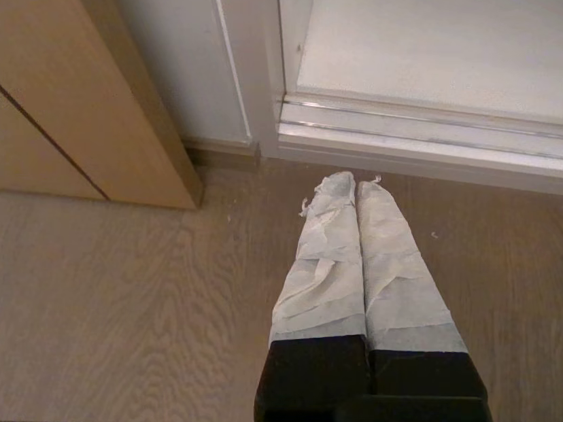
Operator: How much distance lies between the spot at column 105, row 333 and the spot at column 183, row 240, point to point? Use inches.
Robot: 7.6 inches
Operator: i need the depth for the spot at column 551, row 403
Use inches.
Robot: 25.4 inches
Operator: Report the depth value at the spot at column 183, row 240. Use inches.
Robot: 30.8 inches
Operator: Given the spot at column 78, row 270 and the spot at column 103, row 51, return the one closer to the camera.
Robot: the spot at column 103, row 51
Operator: Distance, the spot at column 551, row 403 to the spot at column 73, row 174? Use inches.
Robot: 32.3 inches
Operator: What distance separates the spot at column 105, row 333 from the camera? Use inches.
Robot: 28.7 inches
Operator: Distance of the spot at column 73, row 174 from camera < 49 inches? Yes or no?
Robot: yes
Operator: how far away is the spot at column 521, row 184 from the camera in this shot
Use inches.
Robot: 30.7 inches
